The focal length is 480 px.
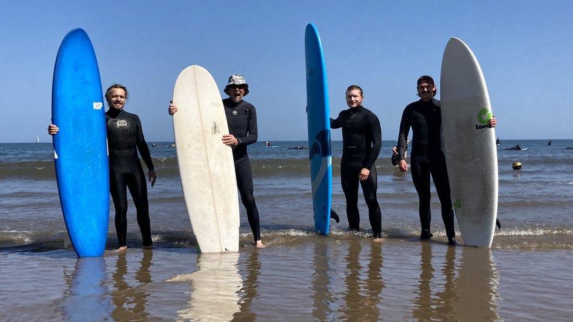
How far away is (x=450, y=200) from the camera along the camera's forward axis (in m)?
4.93

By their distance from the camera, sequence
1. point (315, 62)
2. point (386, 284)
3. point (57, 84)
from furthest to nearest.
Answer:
point (315, 62) → point (57, 84) → point (386, 284)

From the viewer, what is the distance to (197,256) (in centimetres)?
438

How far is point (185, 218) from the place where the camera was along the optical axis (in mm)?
7168

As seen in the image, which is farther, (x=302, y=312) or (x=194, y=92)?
(x=194, y=92)

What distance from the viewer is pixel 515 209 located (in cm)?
765

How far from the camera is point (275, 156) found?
104 feet

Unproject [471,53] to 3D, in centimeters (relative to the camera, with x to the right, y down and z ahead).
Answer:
(185, -108, 480)

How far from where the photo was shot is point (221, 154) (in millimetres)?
4641

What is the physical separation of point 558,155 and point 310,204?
3232cm

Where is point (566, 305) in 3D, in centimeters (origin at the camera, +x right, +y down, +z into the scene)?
(165, 86, 283)

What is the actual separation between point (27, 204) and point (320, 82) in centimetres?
618

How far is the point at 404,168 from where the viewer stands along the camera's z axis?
482 centimetres

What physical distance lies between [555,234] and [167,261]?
4330mm

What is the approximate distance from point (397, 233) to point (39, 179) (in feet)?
41.3

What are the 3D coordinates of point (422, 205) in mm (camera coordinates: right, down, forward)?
(1410, 463, 4973)

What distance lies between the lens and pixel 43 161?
67.6 feet

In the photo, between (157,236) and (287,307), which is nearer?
(287,307)

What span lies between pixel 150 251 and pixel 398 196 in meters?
6.20

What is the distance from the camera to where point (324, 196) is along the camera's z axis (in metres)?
5.52

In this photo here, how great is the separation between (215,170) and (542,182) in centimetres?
1098

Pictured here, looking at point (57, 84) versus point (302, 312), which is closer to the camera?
point (302, 312)

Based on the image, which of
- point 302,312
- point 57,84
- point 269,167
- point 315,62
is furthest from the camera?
point 269,167
